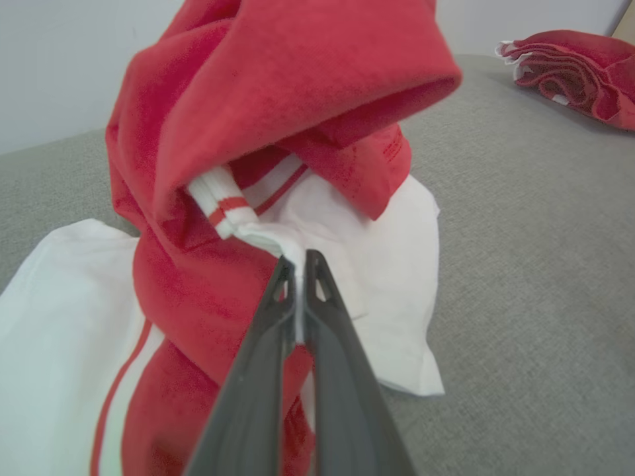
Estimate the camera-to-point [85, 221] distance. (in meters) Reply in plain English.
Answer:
0.164 m, roughly.
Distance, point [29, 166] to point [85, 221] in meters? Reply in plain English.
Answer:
0.087 m
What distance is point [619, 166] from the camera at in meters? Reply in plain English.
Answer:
Roughly 0.283 m.
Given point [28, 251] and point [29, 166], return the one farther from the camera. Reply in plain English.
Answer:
Point [29, 166] is the farther one.
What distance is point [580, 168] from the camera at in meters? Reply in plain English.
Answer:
It's about 0.268 m away.
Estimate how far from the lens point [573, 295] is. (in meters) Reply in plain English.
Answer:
The depth is 0.179 m.
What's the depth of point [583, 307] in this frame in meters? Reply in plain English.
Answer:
Its depth is about 0.175 m.
